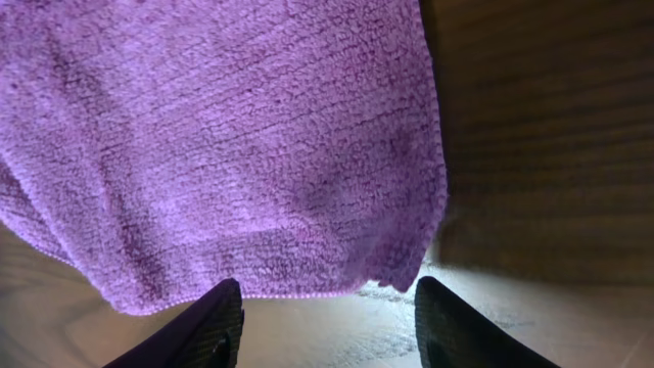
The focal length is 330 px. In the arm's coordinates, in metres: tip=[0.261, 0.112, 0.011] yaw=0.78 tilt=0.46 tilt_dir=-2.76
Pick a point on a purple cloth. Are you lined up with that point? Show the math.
Purple cloth: at (221, 151)
Spot straight below the gripper: (343, 277)
Error right in the image ≈ -0.052 m
Error up in the image ≈ 0.037 m
Image right, in the arm's axes = (cos(yaw), sin(yaw)) = (cos(0.78), sin(0.78)) = (0.711, 0.703)
Image up, in the arm's axes = (-sin(yaw), cos(yaw)) = (-0.703, 0.711)
Move = error right × image right + error up × image up = -0.052 × (0.711, 0.703) + 0.037 × (-0.703, 0.711) = (-0.063, -0.010) m
Goal = tip + move = (0.261, 0.112) + (-0.063, -0.010) = (0.198, 0.102) m
Distance to move = √((-0.063)² + (-0.010)²) = 0.064 m
Lined up (within 0.02 m)? 0.064 ≥ 0.02, so no
